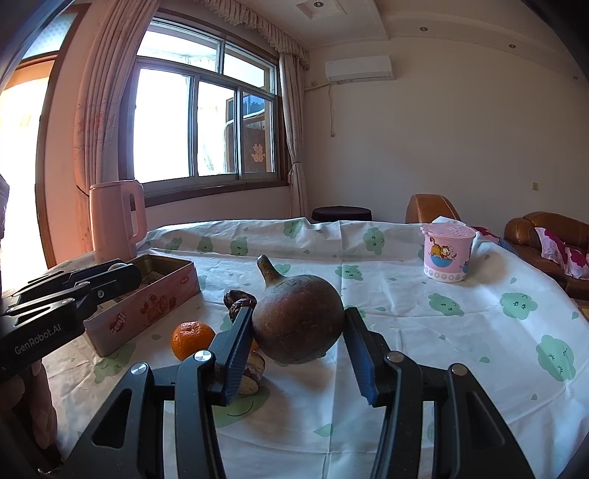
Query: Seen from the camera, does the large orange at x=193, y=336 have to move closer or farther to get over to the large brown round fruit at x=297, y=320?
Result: closer
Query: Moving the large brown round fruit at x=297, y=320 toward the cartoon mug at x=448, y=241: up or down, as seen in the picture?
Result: up
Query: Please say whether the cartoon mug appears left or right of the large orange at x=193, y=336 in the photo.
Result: right
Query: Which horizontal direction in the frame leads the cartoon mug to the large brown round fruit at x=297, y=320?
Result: left
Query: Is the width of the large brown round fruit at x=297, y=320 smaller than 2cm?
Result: No.
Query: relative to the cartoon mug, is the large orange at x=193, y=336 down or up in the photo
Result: down
